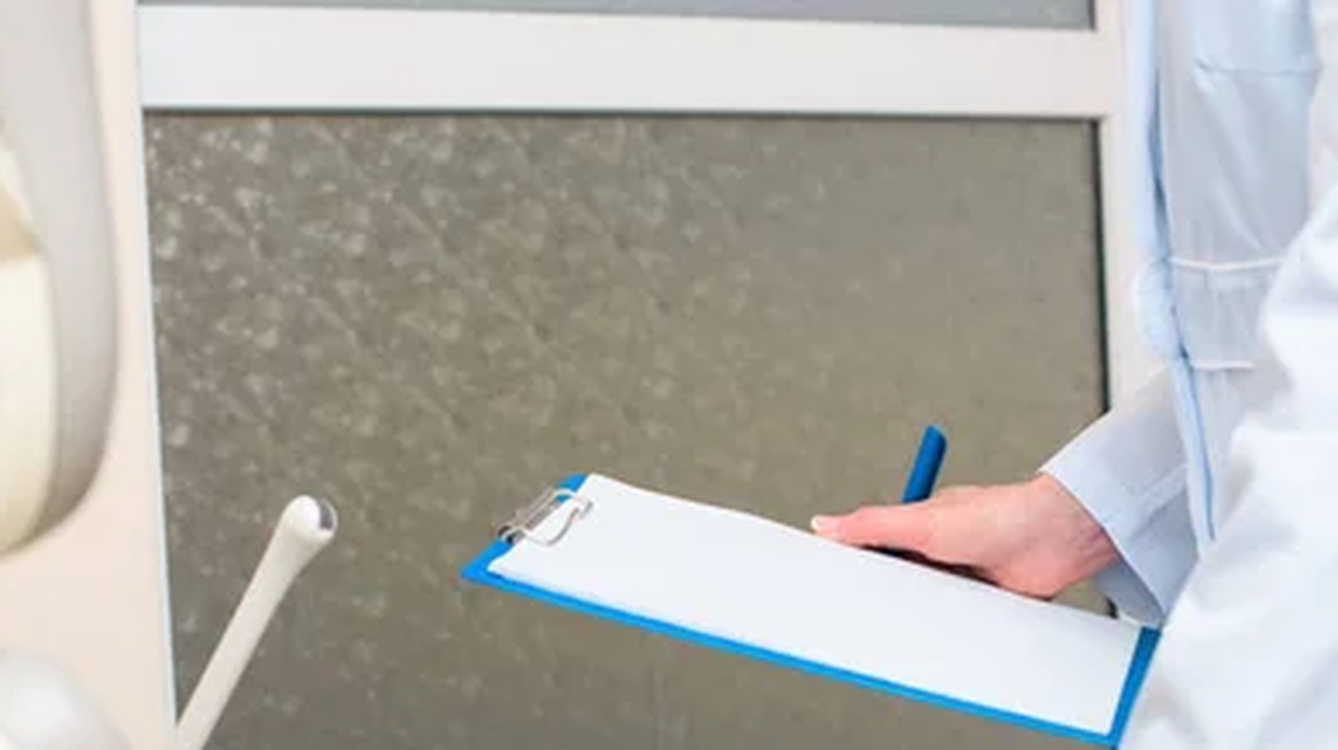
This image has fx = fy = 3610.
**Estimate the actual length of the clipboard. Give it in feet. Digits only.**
1.0

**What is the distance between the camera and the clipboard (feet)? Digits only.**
5.4

